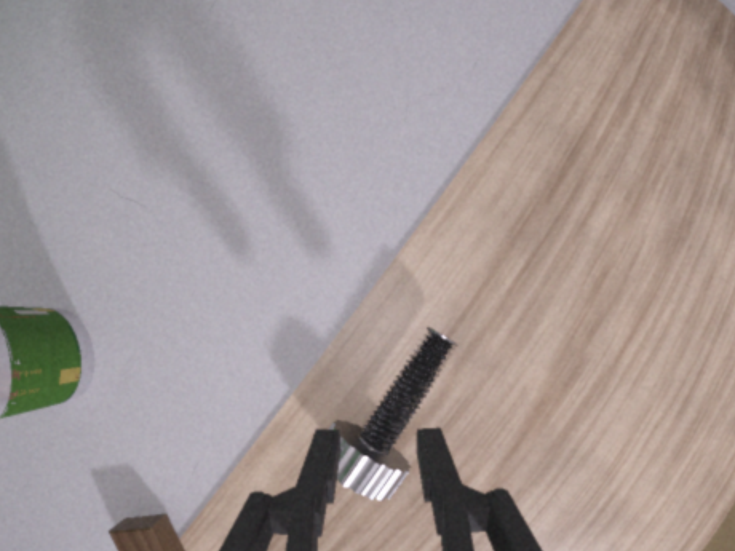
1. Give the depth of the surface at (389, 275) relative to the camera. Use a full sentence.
The surface at (389, 275) lies at roughly 24.2 cm from the camera.
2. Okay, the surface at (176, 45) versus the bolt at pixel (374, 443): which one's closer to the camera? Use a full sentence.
Comparing the surface at (176, 45) and the bolt at pixel (374, 443), the smaller distance from the camera belongs to the bolt at pixel (374, 443).
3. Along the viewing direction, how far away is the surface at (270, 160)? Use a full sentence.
The z-distance from the camera to the surface at (270, 160) is 25.2 cm.
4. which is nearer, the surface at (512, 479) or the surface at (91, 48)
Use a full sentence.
Looking at the surface at (512, 479) and the surface at (91, 48), the camera sits closer to the surface at (512, 479).
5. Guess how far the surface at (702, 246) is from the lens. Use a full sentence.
The depth of the surface at (702, 246) is 23.8 cm.
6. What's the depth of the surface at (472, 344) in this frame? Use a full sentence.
The surface at (472, 344) has a depth from the camera of 23.8 cm.
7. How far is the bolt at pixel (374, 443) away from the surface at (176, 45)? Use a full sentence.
As the crow flies, the bolt at pixel (374, 443) to the surface at (176, 45) is 30.0 cm.
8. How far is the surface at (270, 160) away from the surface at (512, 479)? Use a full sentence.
distance from the surface at (270, 160) to the surface at (512, 479) is roughly 24.8 cm
